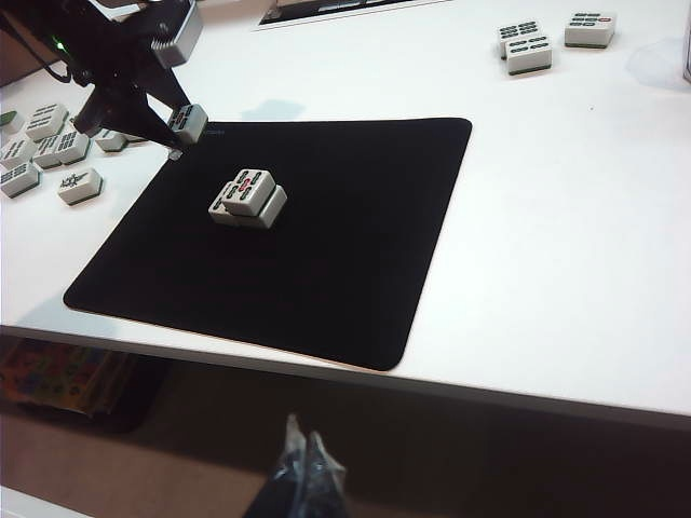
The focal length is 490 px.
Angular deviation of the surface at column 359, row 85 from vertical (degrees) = 90
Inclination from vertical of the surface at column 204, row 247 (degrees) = 90
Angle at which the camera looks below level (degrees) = 48
